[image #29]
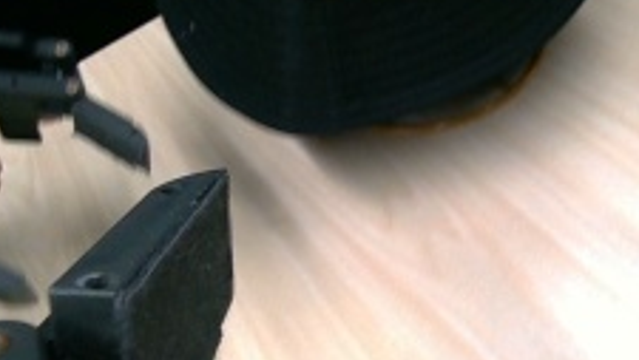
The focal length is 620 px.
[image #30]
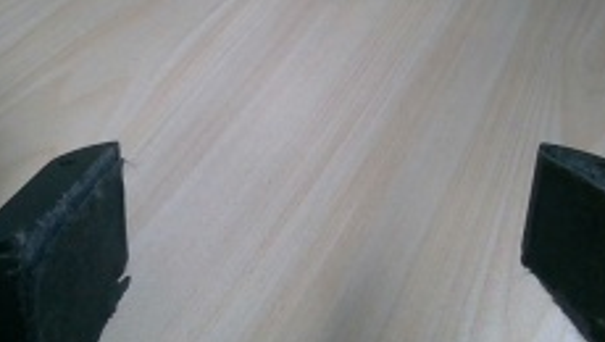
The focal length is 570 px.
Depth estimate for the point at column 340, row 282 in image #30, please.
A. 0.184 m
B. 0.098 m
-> A
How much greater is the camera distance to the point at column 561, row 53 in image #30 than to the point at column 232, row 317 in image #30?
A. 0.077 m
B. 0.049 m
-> A
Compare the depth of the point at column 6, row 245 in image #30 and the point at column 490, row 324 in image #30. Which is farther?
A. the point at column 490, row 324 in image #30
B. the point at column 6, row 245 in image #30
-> A
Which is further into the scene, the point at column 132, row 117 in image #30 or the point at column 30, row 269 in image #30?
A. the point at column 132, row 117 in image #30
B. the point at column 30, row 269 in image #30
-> A
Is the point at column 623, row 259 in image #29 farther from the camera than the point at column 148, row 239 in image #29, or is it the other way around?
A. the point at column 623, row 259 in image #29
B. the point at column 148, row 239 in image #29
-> A
